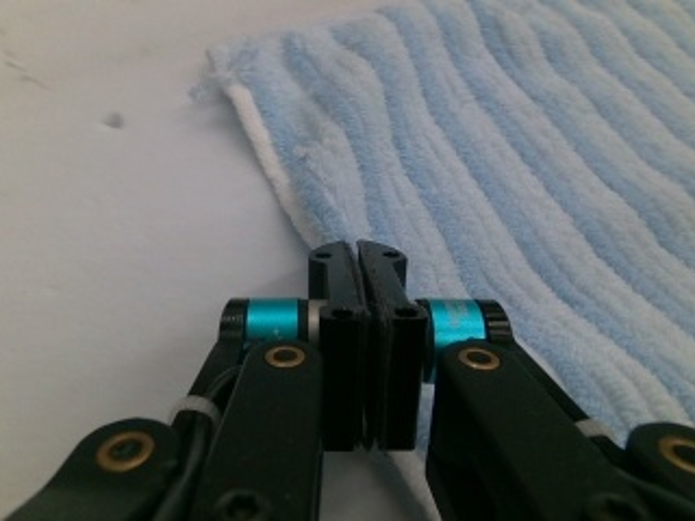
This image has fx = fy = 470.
Depth estimate for the spot at [33, 176], please. approximately 12.5 centimetres
Which is further into the scene, the spot at [150, 372] or the spot at [38, 183]? the spot at [38, 183]
What's the camera depth reading for the spot at [70, 363]? approximately 10.1 centimetres
Need depth of the spot at [515, 378] from the camera. approximately 7.0 centimetres
